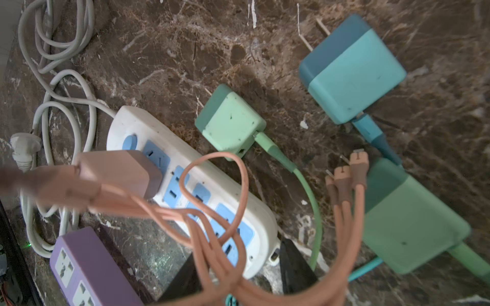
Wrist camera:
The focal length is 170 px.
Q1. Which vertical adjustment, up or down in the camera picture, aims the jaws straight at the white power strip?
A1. Up

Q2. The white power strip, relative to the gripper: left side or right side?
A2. Left

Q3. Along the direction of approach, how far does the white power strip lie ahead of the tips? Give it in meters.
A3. ~0.093 metres

